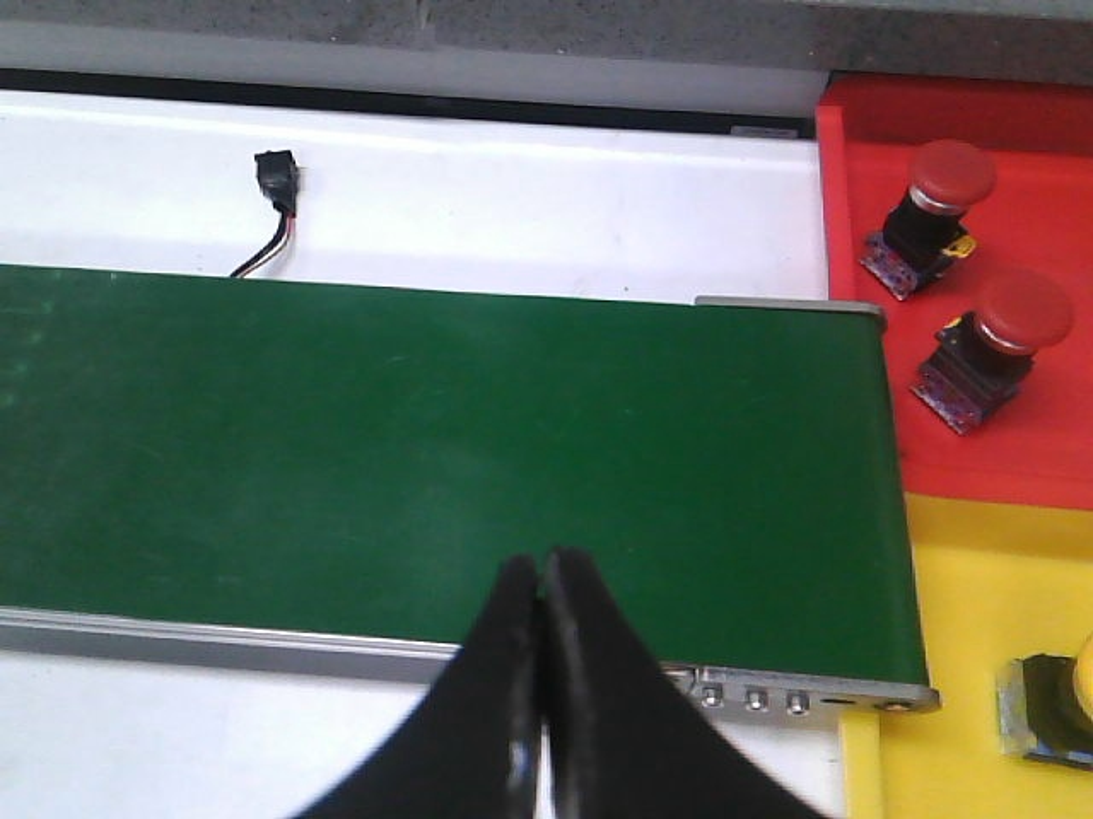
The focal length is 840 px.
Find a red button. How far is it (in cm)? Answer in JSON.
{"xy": [950, 169], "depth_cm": 37.3}
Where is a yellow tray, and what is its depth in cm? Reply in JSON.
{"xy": [1003, 570], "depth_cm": 36.0}
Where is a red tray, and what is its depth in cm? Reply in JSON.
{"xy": [1030, 456], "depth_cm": 38.4}
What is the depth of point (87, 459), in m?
0.321
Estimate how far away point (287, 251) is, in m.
0.456
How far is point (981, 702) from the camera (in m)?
0.334
